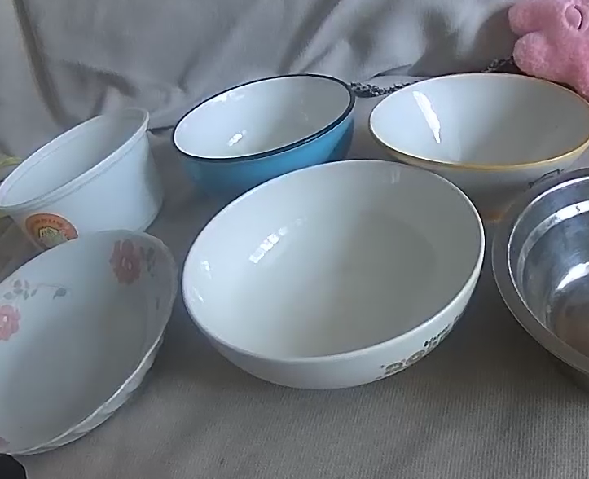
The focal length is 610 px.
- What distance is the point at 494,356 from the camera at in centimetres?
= 30.5
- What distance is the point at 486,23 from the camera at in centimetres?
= 58.7
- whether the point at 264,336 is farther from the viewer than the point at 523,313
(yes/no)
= yes
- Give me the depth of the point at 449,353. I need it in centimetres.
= 31.5
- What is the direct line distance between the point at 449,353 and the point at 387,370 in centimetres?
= 5.7
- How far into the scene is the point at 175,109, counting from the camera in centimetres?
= 67.7
